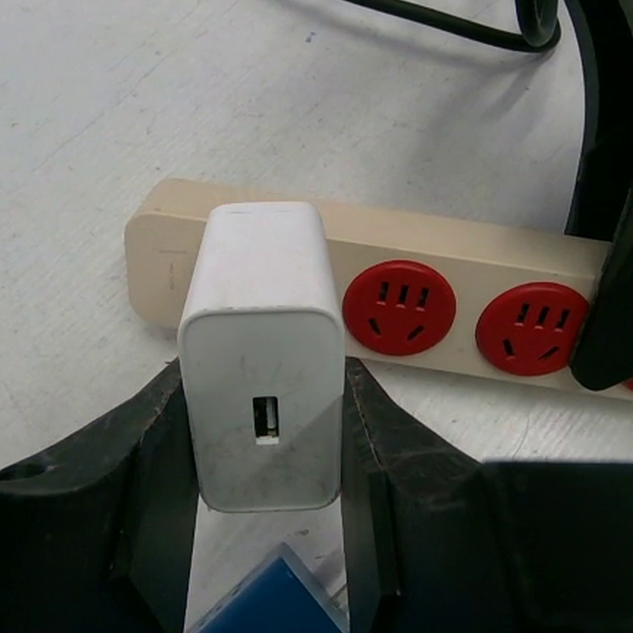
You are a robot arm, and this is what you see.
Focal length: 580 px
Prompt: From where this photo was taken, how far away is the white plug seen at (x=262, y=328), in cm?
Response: 10.7cm.

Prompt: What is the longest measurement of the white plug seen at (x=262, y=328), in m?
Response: 0.072m.

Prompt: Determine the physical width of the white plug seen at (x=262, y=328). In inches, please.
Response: 1.2in.

